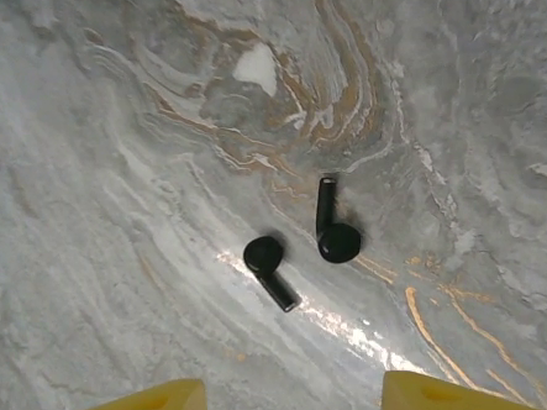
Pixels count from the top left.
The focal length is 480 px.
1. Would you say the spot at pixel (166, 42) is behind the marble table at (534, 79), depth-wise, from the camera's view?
Yes.
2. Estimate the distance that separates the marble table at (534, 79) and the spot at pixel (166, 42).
5.9 inches.
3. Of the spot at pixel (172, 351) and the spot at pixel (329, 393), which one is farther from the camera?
The spot at pixel (172, 351).
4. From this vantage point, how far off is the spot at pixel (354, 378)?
7.6 inches.
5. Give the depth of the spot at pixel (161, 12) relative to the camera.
8.6 inches.
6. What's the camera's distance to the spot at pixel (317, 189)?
7.5 inches.
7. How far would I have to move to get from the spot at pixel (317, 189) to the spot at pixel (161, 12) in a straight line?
4.2 inches.
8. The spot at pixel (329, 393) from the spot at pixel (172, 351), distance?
3.3 inches.
